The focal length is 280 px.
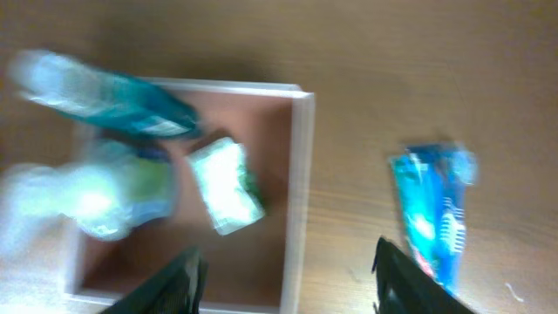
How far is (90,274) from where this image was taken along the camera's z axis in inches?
10.49

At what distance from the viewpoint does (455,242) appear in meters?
0.30

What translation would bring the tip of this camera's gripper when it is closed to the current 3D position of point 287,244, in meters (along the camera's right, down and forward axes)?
(0.012, 0.064, 0.222)

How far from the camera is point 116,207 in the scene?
0.743ft

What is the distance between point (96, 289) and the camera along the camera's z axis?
0.829 ft

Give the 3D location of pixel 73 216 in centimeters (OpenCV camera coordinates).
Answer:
(-15.1, 4.5, 20.9)

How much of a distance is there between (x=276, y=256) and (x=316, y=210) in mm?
68

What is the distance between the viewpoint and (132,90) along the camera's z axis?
0.20 meters

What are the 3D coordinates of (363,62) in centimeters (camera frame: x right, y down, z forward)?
(10.1, -10.9, 32.7)

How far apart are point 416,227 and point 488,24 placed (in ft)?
0.81

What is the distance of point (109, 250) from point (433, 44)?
426mm

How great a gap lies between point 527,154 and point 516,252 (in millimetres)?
107

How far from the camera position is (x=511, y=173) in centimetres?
30.9

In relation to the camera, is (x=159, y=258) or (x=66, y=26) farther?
(x=66, y=26)

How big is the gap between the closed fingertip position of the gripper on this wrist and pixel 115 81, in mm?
178

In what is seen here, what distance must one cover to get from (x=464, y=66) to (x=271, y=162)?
246 mm

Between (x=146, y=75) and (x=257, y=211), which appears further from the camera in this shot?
(x=146, y=75)

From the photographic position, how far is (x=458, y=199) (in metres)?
0.31

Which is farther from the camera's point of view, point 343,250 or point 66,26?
point 66,26

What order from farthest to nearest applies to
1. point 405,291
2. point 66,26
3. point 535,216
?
point 66,26, point 535,216, point 405,291

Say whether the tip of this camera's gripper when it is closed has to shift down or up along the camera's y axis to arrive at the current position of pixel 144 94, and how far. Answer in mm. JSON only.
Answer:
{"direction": "up", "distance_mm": 81}

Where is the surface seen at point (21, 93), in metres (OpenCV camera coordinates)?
(-0.318, -0.078, 0.349)

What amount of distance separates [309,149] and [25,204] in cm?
24.7

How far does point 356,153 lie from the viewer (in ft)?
1.05

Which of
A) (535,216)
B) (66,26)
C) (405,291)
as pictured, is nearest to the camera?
(405,291)

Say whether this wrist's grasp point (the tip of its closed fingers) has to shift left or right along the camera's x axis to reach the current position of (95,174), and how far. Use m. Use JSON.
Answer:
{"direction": "left", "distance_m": 0.135}

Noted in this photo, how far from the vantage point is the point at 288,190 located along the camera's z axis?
12.61 inches
